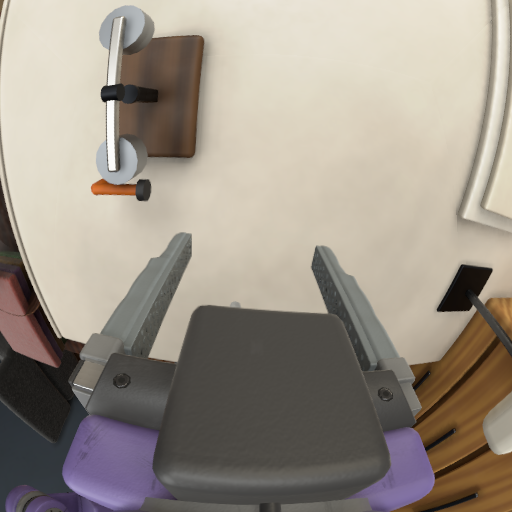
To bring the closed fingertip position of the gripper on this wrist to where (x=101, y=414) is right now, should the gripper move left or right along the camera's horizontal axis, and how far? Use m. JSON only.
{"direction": "left", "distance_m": 0.032}

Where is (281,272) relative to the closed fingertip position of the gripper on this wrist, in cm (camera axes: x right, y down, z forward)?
(4.1, 2.9, 22.6)

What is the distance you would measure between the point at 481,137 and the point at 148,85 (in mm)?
477

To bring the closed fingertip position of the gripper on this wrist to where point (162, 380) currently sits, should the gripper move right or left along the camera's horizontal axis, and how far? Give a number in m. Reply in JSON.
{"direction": "left", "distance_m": 0.021}

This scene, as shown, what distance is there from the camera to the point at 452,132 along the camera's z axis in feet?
0.88

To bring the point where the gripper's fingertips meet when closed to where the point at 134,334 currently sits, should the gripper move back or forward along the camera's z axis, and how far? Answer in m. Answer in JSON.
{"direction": "back", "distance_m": 0.089}

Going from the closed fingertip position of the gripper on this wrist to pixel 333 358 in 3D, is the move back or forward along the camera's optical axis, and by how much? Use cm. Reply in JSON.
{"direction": "back", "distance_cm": 12.9}

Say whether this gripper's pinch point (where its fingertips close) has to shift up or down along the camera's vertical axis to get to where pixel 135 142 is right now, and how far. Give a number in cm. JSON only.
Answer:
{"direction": "up", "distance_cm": 10.0}

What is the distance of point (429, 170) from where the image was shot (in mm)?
303

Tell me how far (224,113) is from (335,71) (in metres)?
0.15

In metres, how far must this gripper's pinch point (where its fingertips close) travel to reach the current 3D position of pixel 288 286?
0.25

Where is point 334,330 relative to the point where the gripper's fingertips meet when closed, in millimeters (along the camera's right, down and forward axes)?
(17, 18, -122)

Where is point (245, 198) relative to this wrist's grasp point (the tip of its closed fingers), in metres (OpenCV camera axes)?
(-0.012, -0.072, 0.164)

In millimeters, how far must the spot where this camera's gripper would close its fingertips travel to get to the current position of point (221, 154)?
186

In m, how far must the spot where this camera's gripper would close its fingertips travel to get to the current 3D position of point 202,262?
0.23

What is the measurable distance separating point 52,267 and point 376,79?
61.7 centimetres

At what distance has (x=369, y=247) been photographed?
1.218 ft

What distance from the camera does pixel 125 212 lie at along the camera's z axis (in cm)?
34.0

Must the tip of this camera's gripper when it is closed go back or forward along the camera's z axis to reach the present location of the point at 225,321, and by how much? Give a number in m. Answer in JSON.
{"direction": "back", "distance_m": 0.123}

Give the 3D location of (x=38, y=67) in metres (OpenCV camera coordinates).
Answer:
(-0.323, -0.280, 0.208)
